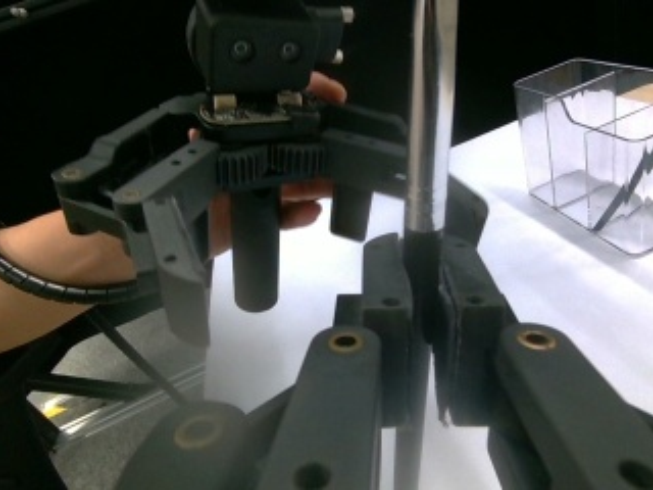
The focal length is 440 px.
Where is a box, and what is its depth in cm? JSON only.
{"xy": [617, 158], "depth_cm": 26.8}
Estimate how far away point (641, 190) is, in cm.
27.2
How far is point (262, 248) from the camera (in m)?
0.23
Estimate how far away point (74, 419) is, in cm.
143.4
